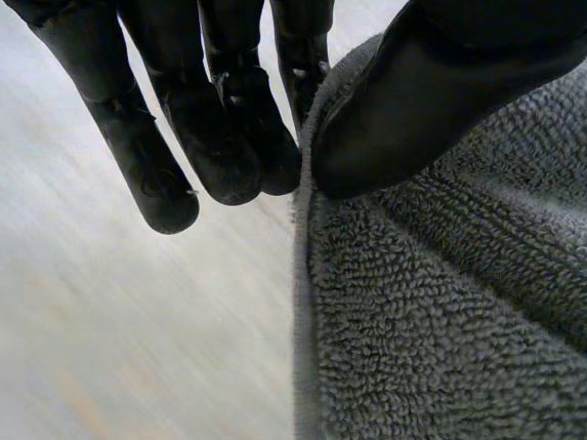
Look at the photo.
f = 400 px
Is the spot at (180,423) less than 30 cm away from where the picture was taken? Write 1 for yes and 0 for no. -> 0
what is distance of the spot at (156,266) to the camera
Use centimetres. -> 55.0 cm.
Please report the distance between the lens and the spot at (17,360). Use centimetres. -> 48.9 cm.
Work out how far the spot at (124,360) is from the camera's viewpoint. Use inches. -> 19.5 in.
